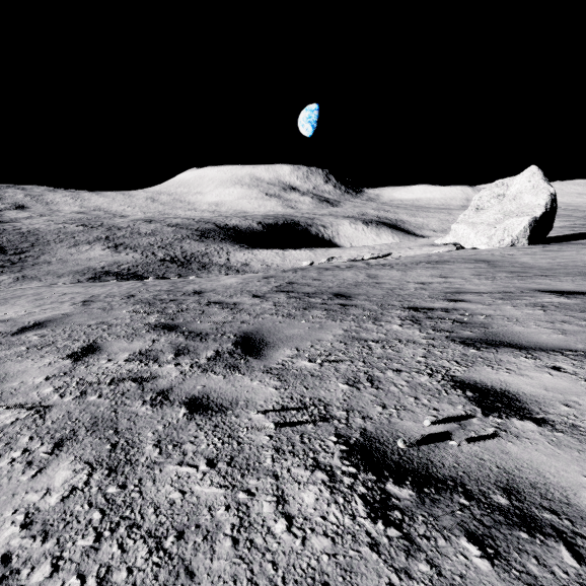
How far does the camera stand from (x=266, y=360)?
3.18 metres

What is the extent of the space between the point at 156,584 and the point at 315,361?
2089 mm

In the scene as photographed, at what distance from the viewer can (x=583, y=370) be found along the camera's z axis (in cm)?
239

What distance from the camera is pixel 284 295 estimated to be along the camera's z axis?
7747 mm

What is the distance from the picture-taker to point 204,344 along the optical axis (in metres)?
3.86

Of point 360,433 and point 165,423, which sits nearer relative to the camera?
point 360,433

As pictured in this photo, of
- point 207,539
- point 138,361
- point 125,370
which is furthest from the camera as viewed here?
point 138,361

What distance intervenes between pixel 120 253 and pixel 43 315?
61.1 metres

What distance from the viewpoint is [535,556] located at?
1.12 metres

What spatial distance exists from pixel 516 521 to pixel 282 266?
51821 mm

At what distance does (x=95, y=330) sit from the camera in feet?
16.3

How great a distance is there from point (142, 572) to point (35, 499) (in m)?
0.78

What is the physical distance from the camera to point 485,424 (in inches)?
75.0

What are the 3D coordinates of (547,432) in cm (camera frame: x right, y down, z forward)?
(144, 79, 179)

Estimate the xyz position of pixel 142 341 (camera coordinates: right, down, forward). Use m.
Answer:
(-1.90, 0.61, 4.17)

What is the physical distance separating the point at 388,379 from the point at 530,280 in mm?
7240

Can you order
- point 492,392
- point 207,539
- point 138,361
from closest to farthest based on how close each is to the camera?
point 207,539
point 492,392
point 138,361

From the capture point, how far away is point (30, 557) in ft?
4.14

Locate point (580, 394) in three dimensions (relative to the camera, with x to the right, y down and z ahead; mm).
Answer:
(1903, 676, 2094)

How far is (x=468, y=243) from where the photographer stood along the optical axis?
2256 cm

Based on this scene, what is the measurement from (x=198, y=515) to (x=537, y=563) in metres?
1.28

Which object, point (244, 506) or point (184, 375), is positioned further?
point (184, 375)

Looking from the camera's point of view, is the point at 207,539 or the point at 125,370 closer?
the point at 207,539
